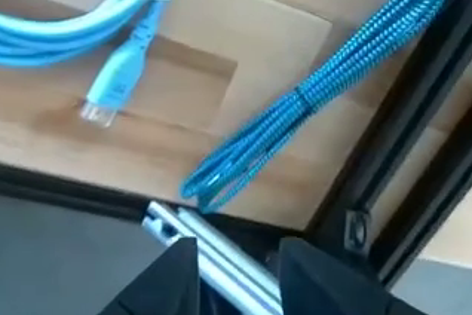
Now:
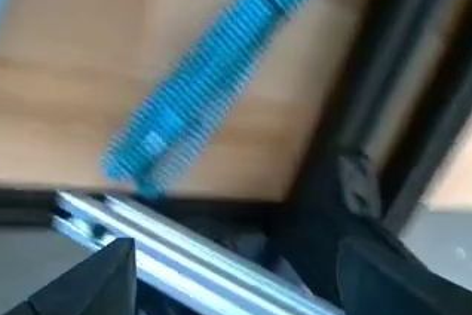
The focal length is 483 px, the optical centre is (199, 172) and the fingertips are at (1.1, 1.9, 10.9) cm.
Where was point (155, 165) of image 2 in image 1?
[213, 193]
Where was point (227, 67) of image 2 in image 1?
[270, 139]
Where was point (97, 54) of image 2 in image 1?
[187, 117]
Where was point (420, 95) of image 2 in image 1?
[423, 171]
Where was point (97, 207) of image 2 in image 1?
[172, 214]
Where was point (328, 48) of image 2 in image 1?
[350, 130]
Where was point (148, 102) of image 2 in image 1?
[216, 153]
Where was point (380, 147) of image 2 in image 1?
[384, 207]
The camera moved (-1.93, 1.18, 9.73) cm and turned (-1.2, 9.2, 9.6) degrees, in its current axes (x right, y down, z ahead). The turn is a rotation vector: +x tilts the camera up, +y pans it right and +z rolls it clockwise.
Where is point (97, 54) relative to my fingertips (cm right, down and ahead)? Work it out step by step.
Match in image 1: (187, 117)
Lens distortion: small
With the camera's turn undone = (187, 117) rotated by (1.2, -9.2, -9.6) degrees = (98, 115)
Disparity in y = 115 - 54 = 61 px
Pixels from centre = 115 - 172 = -57 px
Depth = (focal length * move down - pixels from centre * move ahead) / disparity = (483 * 1.18 - (-57) * 9.73) / 61 = (569.94 - (-554.61)) / 61 = 1124.55 / 61 = 18.4 cm
Right of the camera = (x - centre x) * depth / focal length = (97 - 199) * 18.4 / 483 = -3.9 cm
Down from the camera = (y - centre y) * depth / focal length = (54 - 172) * 18.4 / 483 = -4.5 cm
Offset = (right, down, depth) - fingertips = (-3.9, -4.5, 18.4) - (1.1, 1.9, 10.9) = (-5.0, -6.4, 7.5) cm
Between the fingers? no
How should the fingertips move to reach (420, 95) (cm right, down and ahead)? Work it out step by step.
Match in image 1: (423, 171)
Lens distortion: small
With the camera's turn undone = (423, 171) rotated by (1.2, -9.2, -9.6) degrees = (331, 132)
Disparity in x = 331 - 420 = -89 px
Pixels from centre = 331 - 199 = 132 px
Depth = (focal length * move right - pixels from centre * move ahead) / disparity = (483 * (-1.93) - 132 * 9.73) / (-89) = (-932.19 - 1284.36) / (-89) = -2216.55 / (-89) = 24.9 cm
Right of the camera ≈ 11.5 cm
Down from the camera ≈ -4.0 cm
Offset = (right, down, depth) - fingertips = (11.5, -4.0, 24.9) - (1.1, 1.9, 10.9) = (10.4, -5.9, 14.0) cm
Between the fingers? no
